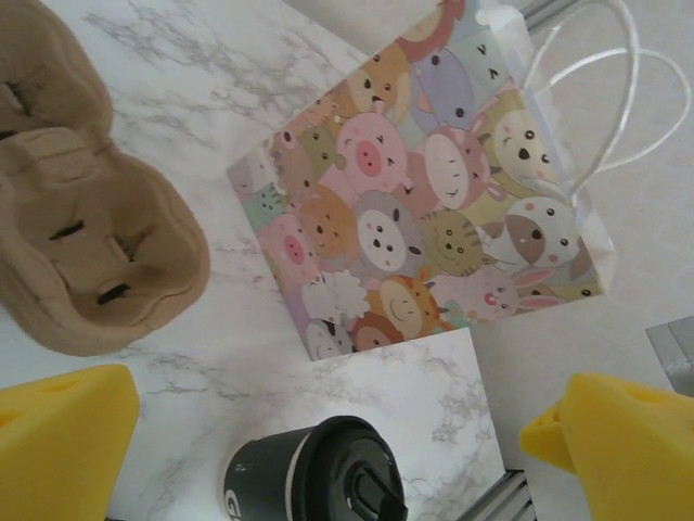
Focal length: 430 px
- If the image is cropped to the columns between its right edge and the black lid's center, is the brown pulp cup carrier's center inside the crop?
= no
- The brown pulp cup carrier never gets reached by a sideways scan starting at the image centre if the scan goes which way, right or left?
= right
